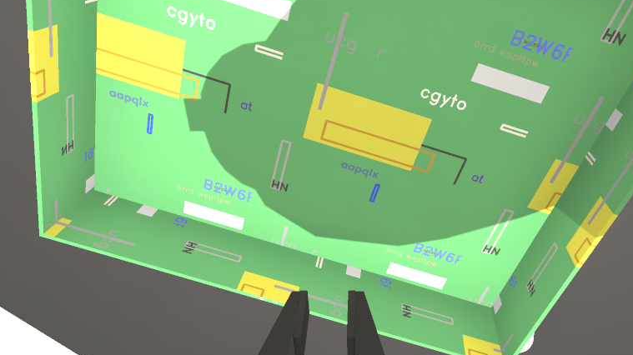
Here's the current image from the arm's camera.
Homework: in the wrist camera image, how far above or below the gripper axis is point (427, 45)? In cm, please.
up: 2.8

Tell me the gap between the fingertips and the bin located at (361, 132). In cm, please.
17.1

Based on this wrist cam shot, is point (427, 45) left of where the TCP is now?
No.

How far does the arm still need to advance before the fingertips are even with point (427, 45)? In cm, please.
16.7

